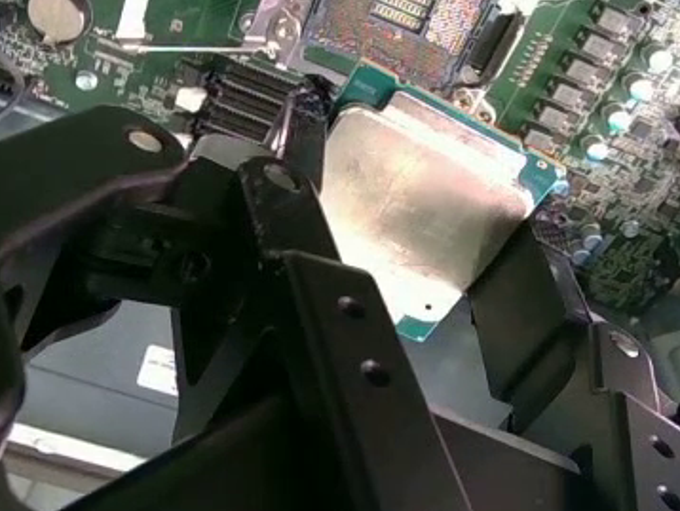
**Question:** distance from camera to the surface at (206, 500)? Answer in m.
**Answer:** 0.069 m

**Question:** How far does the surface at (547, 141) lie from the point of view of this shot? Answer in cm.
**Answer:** 28.8 cm

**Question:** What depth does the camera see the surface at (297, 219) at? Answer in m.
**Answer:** 0.107 m

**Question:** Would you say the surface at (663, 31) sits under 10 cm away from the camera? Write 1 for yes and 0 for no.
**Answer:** 0

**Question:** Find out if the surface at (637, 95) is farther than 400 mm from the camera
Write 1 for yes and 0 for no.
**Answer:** 0

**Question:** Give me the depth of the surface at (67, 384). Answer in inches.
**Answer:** 8.7 in

